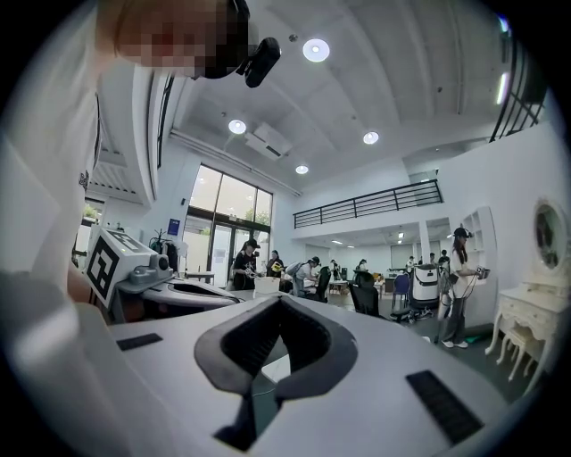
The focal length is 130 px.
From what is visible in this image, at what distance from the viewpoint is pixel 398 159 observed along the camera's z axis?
11.943 feet

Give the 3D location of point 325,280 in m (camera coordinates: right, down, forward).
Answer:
(0.826, 0.978, 2.480)

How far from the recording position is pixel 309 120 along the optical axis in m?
3.480

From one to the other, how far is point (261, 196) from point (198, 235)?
9.549 feet

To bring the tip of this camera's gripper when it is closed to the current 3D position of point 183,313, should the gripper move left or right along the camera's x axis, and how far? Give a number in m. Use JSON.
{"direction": "left", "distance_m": 0.093}

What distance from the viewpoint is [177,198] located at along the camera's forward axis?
10.343 ft

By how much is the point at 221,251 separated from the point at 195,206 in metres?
1.676

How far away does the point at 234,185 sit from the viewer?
4.708 metres

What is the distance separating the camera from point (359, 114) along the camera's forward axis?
310.2cm

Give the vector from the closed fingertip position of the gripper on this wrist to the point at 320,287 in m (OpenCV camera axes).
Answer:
(0.744, 1.061, 2.354)

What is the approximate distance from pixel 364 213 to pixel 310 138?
3.221 metres

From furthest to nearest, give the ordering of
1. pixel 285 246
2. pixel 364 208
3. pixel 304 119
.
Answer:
pixel 285 246 → pixel 364 208 → pixel 304 119

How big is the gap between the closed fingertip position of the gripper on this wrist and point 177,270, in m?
3.944

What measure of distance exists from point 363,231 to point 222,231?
16.094 feet

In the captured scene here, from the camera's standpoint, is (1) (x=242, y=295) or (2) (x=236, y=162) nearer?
(1) (x=242, y=295)

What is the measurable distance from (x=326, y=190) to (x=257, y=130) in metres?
3.522

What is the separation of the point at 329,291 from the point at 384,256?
3210mm

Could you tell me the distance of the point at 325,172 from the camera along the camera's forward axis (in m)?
5.507

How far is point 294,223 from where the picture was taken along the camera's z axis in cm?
622.7

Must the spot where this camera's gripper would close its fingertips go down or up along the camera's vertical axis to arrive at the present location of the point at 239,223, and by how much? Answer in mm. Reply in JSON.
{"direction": "up", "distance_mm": 314}

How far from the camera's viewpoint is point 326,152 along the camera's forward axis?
4.626 metres

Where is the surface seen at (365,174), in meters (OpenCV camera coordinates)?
(3.137, -2.144, 4.444)

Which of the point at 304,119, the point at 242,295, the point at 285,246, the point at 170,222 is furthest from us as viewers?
the point at 285,246

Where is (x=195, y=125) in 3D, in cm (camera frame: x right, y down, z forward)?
(-285.2, -345.5, 327.8)

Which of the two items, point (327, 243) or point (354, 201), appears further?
point (327, 243)

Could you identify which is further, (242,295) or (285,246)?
(285,246)

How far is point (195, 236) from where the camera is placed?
3722 millimetres
